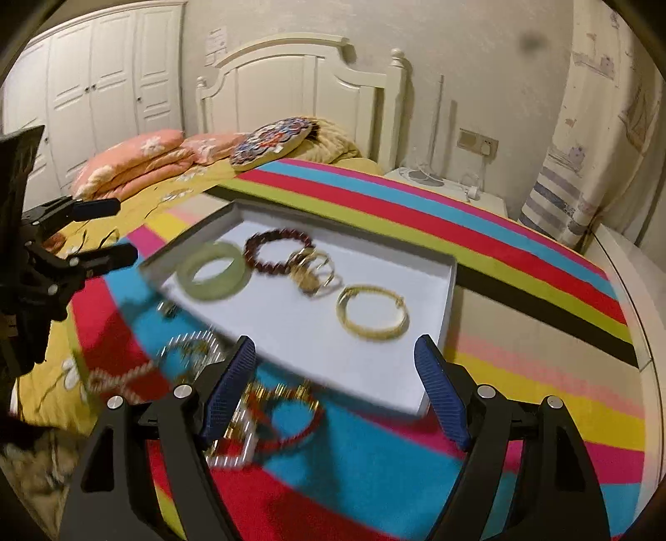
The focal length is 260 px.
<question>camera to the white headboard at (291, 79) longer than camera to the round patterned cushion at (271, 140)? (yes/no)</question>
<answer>Yes.</answer>
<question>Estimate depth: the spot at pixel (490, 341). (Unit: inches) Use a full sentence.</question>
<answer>Along the camera's viewing axis, the spot at pixel (490, 341) is 8 inches out.</answer>
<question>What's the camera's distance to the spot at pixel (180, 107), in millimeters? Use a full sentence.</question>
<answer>Looking through the camera, the spot at pixel (180, 107) is about 1674 millimeters away.</answer>
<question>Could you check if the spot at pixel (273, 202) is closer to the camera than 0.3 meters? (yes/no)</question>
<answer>No.</answer>
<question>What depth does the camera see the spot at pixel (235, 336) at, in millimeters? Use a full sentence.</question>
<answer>Seen from the camera, the spot at pixel (235, 336) lies at a depth of 166 millimeters.</answer>
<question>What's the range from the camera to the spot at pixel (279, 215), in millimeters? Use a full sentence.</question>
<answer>The distance from the camera to the spot at pixel (279, 215) is 317 millimeters.</answer>
